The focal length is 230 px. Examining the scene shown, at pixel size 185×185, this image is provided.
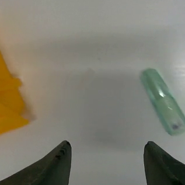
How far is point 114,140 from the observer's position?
0.974 ft

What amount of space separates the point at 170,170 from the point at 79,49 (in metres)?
0.227

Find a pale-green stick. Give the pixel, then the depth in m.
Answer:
[165,101], 0.262 m

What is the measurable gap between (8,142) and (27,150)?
0.106 ft

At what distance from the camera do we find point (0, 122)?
287 millimetres

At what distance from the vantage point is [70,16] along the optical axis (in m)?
0.292

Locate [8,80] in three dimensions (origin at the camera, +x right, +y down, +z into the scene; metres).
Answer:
(-0.105, -0.015, 0.300)

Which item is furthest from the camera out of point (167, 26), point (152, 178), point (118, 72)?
point (118, 72)

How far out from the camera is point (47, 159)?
4.26 inches

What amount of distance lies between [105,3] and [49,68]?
0.106 m

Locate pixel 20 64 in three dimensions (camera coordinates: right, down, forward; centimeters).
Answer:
(-9.6, -3.7, 31.9)

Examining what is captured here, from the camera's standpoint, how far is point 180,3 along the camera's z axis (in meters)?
0.256

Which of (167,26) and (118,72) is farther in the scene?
(118,72)

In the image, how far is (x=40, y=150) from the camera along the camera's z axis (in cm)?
32.9

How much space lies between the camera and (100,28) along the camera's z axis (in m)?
0.284

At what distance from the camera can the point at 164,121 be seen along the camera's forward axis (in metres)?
0.266

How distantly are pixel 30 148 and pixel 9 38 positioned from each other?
0.155m

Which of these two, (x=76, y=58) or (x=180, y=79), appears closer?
(x=180, y=79)
